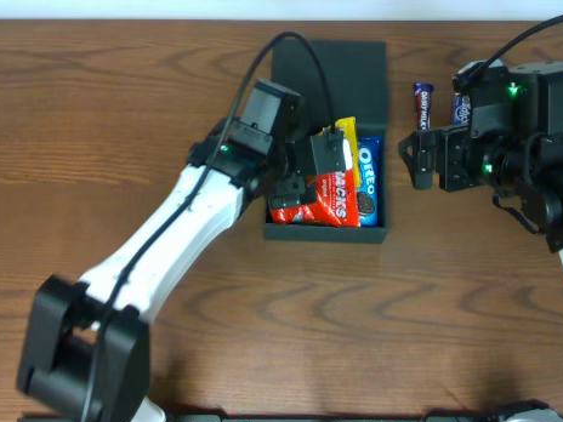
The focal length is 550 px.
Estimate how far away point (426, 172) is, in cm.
60.7
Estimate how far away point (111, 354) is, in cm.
42.4
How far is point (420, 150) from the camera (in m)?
0.589
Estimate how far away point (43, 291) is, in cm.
42.9
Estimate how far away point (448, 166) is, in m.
0.583
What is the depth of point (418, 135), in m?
0.586
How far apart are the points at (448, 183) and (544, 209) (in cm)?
15.4
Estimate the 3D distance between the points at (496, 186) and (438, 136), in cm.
8.1
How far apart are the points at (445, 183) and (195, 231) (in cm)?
26.7
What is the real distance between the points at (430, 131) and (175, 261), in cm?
29.5
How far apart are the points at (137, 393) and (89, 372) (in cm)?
4.7
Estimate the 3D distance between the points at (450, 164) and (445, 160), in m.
0.007
